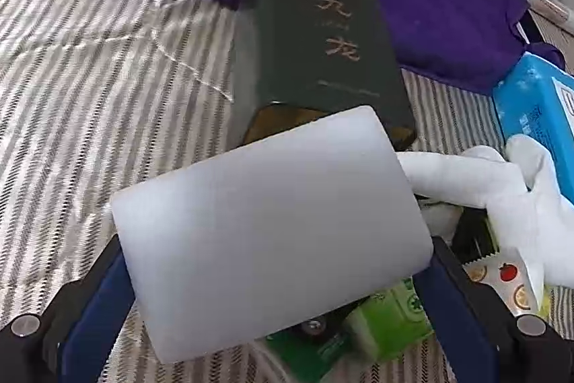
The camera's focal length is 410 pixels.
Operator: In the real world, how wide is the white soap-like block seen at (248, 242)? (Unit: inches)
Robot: approx. 1.9in
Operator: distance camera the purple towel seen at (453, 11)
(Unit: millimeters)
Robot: approx. 388mm
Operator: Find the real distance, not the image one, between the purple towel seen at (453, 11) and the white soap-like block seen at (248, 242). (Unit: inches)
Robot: approx. 14.9in
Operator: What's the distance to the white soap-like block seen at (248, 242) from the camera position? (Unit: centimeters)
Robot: approx. 9.8cm
